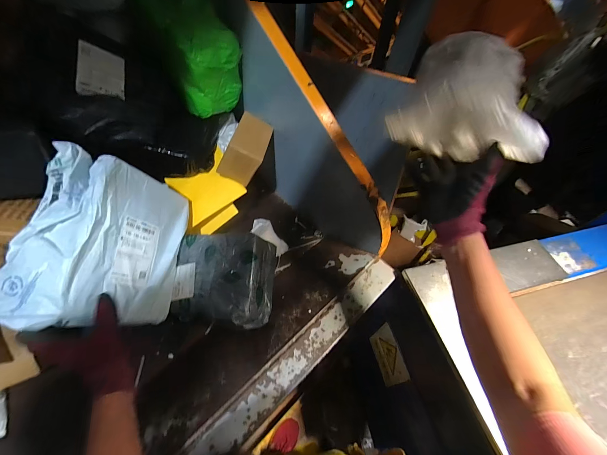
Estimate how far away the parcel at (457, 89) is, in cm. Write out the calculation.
Endpoints: (387, 133), (547, 134)
Physical span ~ 27.4 cm
Apparent span = sqrt((547 - 387)**2 + (134 - 133)**2) = 160 px
Focal length ~ 260 px
Depth = focal length * physical span / apparent span = 260 * 27.4 / 160 = 44.5 cm
